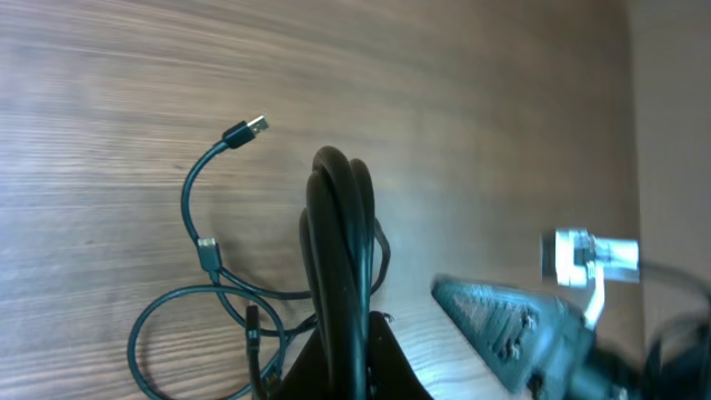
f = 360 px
depth difference (the spot at [78, 121] farther than the spot at [688, 369]) (m) = 0.05
which farther the spot at [297, 166] vs the spot at [160, 207] = spot at [297, 166]
the spot at [312, 247] camera distance (m) = 0.07
camera range to the spot at [689, 78] (m) = 0.68
viewer distance to the spot at [112, 226] (m) = 0.28
estimated 3D distance, the spot at [297, 166] to the spot at [112, 226] (m) = 0.17
